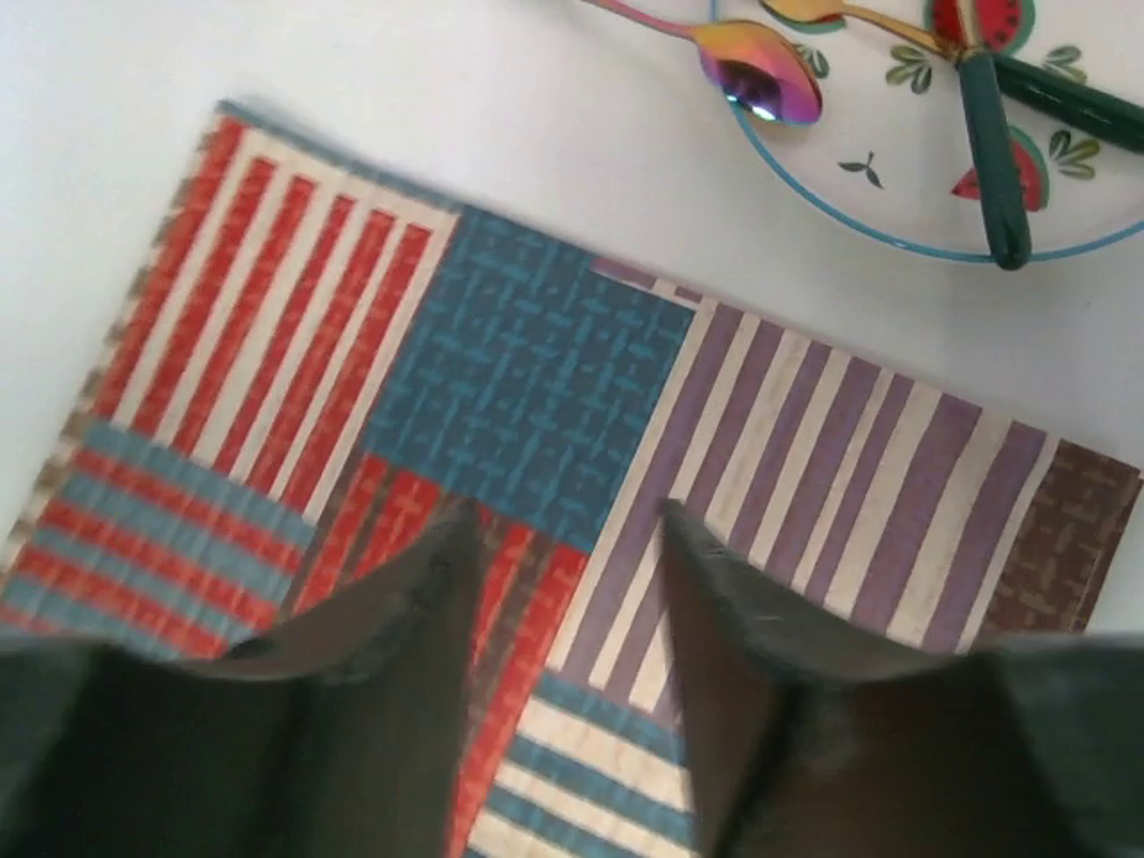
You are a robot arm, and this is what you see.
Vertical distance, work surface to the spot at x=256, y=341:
0 inches.
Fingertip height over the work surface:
5 inches.
